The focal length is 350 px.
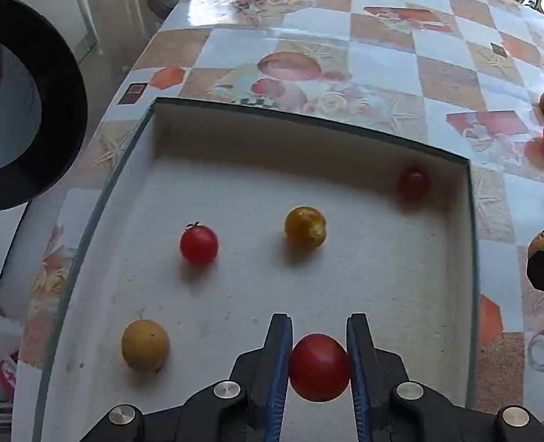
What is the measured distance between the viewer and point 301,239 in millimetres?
183

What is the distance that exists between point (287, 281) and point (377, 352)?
0.097m

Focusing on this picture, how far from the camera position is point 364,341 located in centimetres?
9.9

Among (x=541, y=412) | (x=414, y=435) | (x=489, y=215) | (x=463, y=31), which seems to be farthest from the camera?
(x=463, y=31)

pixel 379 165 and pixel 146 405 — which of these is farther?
pixel 379 165

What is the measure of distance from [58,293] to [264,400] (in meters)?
0.180

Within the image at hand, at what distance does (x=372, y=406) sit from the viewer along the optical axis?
0.235ft

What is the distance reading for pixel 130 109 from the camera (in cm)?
25.5

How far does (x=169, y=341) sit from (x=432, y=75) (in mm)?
301

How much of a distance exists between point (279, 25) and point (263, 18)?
0.82 inches

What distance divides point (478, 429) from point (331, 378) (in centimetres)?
5.1

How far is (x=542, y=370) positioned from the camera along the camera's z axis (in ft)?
0.526

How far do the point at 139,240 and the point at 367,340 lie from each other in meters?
0.153

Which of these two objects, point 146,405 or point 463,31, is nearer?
point 146,405

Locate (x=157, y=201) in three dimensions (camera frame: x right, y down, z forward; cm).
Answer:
(-7.4, -1.3, 21.4)

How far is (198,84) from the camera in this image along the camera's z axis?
264 millimetres

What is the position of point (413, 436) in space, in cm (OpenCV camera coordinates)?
(3.1, 4.9, 6.3)

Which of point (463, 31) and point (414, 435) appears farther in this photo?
point (463, 31)

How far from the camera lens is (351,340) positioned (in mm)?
103

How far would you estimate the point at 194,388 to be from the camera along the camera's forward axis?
16.2 cm

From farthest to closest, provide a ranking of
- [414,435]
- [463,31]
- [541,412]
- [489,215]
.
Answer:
1. [463,31]
2. [489,215]
3. [541,412]
4. [414,435]

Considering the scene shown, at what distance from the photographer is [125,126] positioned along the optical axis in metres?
0.247

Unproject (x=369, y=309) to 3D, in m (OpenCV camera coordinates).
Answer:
(0.053, 0.049, 0.181)
